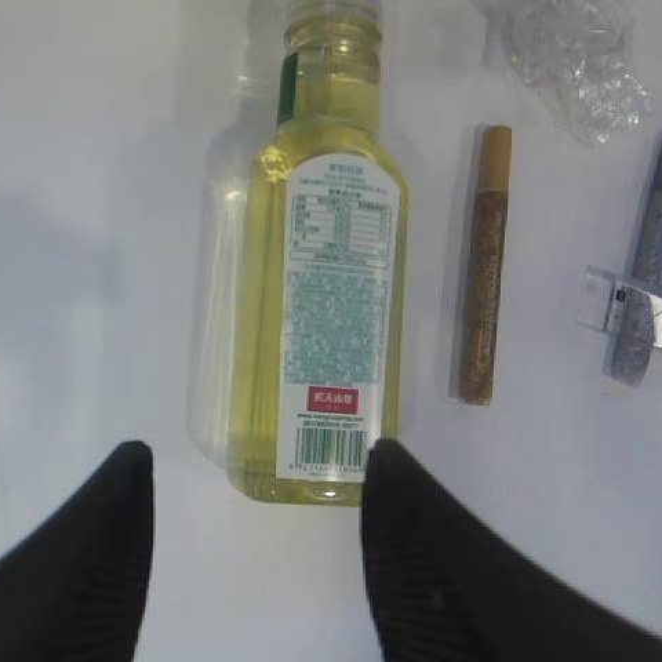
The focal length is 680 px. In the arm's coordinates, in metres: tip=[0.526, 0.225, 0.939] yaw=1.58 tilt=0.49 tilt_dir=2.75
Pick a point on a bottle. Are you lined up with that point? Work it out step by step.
Bottle: at (327, 275)
Going straight down, the gripper lands at: (171, 414)
Gap right in the picture: about 0.048 m
Gap up in the picture: about 0.053 m
Picture right, in the arm's axes = (cos(yaw), sin(yaw)) = (cos(1.58), sin(1.58)) = (-0.009, 1.000)
Picture up, in the arm's axes = (-sin(yaw), cos(yaw)) = (-1.000, -0.009)
Move = gap right * picture right + gap up * picture up = 0.048 * (-0.009, 1.000) + 0.053 * (-1.000, -0.009) = (-0.053, 0.048) m
Goal = tip + move = (0.526, 0.225) + (-0.053, 0.048) = (0.473, 0.273) m
Length of the move = sqrt((-0.053)^2 + 0.048^2) = 0.072 m
Lined up (within 0.02 m)? 0.072 >= 0.02, so no
